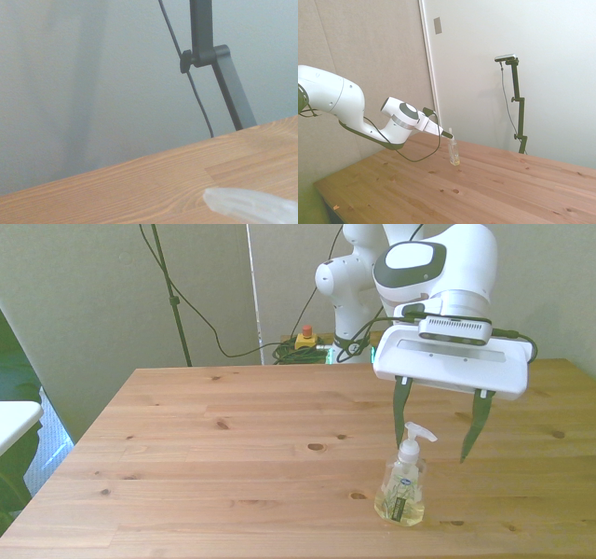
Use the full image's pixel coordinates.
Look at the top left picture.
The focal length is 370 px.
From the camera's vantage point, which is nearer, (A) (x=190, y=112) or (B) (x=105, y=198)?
(B) (x=105, y=198)

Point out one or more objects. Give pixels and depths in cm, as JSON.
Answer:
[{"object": "table", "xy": [90, 212], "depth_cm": 34.6}]

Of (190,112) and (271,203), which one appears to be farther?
(190,112)

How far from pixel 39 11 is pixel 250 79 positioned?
1.648 feet

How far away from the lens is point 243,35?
794 millimetres

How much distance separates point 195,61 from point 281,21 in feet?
1.235

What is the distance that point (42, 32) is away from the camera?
605 mm

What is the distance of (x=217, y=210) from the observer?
35.2cm

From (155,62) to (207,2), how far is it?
251mm

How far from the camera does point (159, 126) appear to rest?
825mm

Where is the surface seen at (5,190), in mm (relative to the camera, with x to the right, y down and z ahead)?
(-289, 158, 742)

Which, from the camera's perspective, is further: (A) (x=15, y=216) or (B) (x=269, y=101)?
(B) (x=269, y=101)

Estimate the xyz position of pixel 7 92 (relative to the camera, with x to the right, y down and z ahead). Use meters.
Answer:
(-0.242, -0.034, 0.633)

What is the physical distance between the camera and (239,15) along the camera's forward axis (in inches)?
29.97

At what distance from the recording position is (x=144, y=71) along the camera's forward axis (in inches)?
28.84

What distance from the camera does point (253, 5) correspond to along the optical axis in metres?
0.762

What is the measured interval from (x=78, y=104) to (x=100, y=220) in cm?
39.5

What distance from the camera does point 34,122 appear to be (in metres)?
0.686
